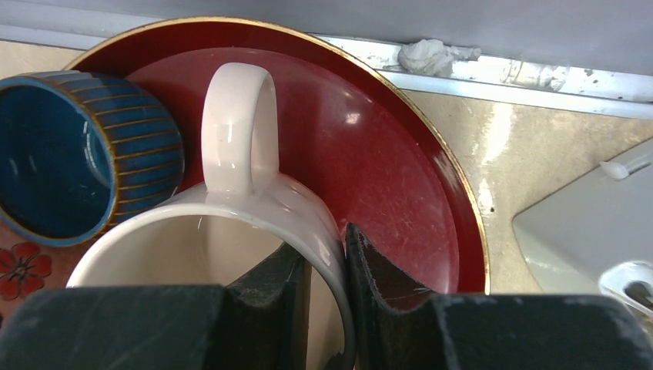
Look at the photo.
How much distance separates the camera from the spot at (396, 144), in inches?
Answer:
7.5 inches.
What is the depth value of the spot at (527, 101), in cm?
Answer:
18.5 centimetres.
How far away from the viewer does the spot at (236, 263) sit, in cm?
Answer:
15.6 centimetres.
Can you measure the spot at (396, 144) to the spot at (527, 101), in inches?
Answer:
3.0 inches.
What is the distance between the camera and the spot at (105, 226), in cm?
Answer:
15.3 centimetres.
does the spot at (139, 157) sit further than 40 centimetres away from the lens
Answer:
No.
